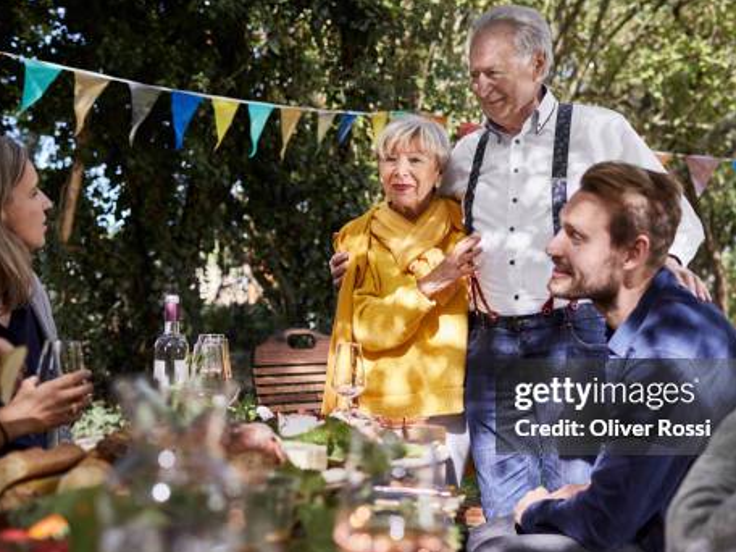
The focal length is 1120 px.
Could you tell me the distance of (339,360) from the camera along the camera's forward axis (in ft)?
8.74

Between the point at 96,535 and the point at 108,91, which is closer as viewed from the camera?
the point at 96,535

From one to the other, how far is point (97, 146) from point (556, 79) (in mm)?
6553

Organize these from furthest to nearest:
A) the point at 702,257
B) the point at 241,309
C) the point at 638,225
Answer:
the point at 702,257, the point at 241,309, the point at 638,225

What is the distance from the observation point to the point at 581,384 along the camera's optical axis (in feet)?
10.7

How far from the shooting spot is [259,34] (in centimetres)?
813

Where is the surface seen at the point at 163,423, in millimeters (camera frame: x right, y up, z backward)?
(-238, -172, -1307)

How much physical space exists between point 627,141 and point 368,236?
884 millimetres

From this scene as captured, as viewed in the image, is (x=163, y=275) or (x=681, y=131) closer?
(x=163, y=275)

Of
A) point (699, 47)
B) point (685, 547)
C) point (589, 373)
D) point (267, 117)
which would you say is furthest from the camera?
point (699, 47)

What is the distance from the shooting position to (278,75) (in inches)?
320

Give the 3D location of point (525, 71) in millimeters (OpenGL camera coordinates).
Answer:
(497, 645, -3521)

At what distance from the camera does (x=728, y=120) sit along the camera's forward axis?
13069 mm

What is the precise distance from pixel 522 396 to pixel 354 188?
16.8 ft

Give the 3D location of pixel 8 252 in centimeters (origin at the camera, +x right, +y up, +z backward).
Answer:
(-82, 5, -257)

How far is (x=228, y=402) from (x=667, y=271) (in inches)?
37.3

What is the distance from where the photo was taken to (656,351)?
2.13 m

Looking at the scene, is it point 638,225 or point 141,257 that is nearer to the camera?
point 638,225

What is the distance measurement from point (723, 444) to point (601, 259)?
34.9 inches

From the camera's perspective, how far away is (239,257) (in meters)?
8.65

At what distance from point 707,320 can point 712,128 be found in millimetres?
11746

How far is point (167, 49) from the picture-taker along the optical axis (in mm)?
7574

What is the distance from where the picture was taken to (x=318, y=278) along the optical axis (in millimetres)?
8488
